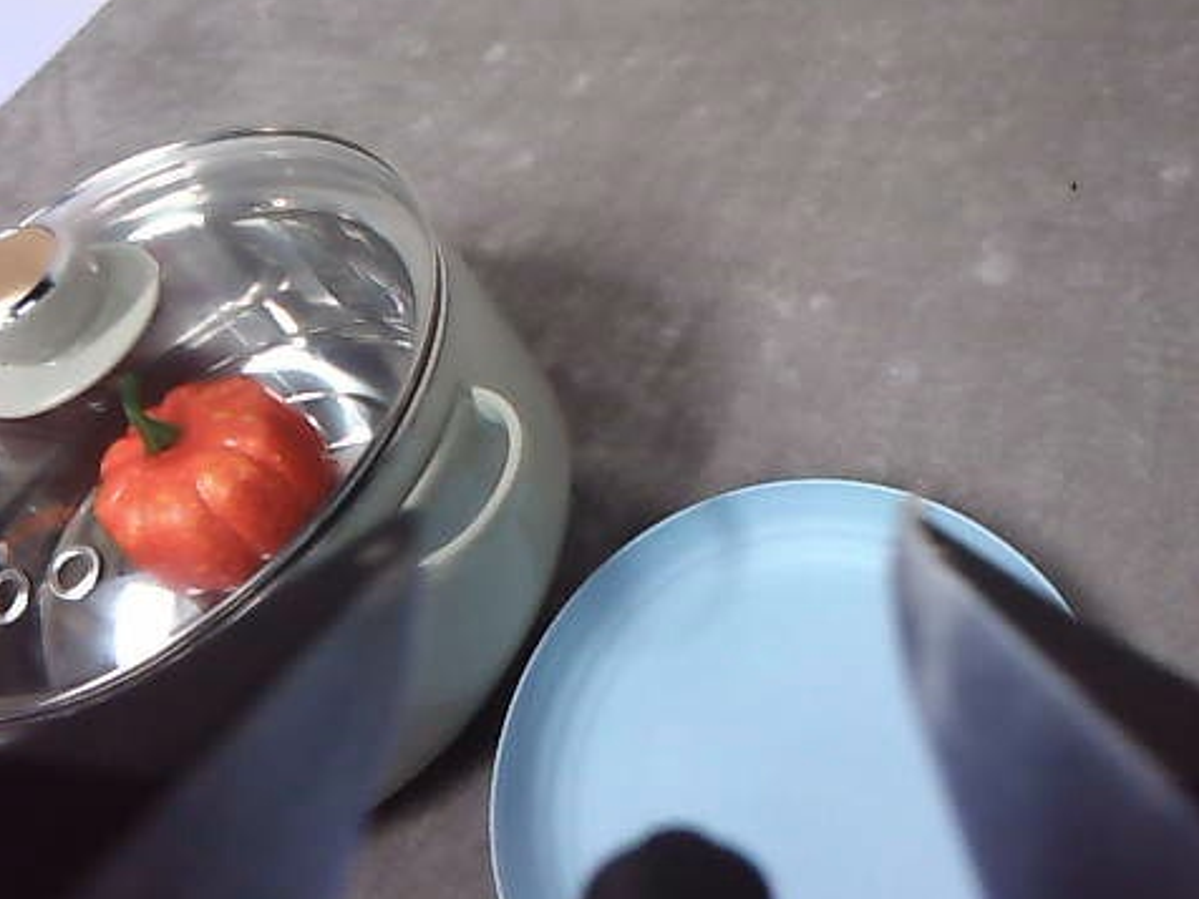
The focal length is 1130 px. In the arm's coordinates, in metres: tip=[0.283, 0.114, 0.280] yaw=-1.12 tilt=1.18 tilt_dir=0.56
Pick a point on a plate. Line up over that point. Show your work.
Plate: pixel (767, 701)
Spot straight below the gripper: below the image
Error right in the image ≈ -0.026 m
Error up in the image ≈ 0.111 m
Image right, in the arm's axes = (cos(yaw), sin(yaw)) = (cos(-1.12), sin(-1.12)) = (0.436, -0.900)
Image up, in the arm's axes = (-sin(yaw), cos(yaw)) = (0.900, 0.436)
Move = error right × image right + error up × image up = -0.026 × (0.436, -0.900) + 0.111 × (0.900, 0.436) = (0.089, 0.072) m
Goal = tip + move = (0.283, 0.114) + (0.089, 0.072) = (0.372, 0.186) m
Distance to move = √(0.089² + 0.072²) = 0.114 m
Lined up before the move (within 0.02 m)? 0.114 ≥ 0.02, so no
